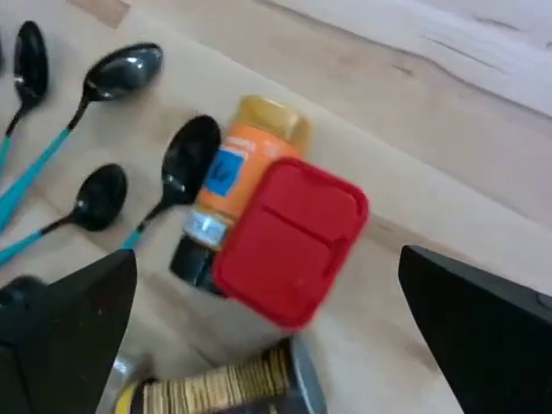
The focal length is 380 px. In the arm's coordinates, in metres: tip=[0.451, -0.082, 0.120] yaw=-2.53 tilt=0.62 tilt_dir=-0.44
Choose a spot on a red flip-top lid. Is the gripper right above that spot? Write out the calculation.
Red flip-top lid: at (291, 239)
Where the gripper would land: (303, 271)
Gap right in the image ≈ -0.004 m
Gap up in the image ≈ 0.013 m
Image right, in the arm's axes = (cos(yaw), sin(yaw)) = (cos(-2.53), sin(-2.53)) = (-0.819, -0.574)
Image up, in the arm's axes = (-sin(yaw), cos(yaw)) = (0.574, -0.819)
Move = gap right × image right + gap up × image up = -0.004 × (-0.819, -0.574) + 0.013 × (0.574, -0.819) = (0.011, -0.008) m
Target = tip + move = (0.451, -0.082) + (0.011, -0.008) = (0.462, -0.090) m
Distance to move = √(0.011² + (-0.008)²) = 0.014 m
Lined up (within 0.02 m)? 0.014 < 0.02, so yes
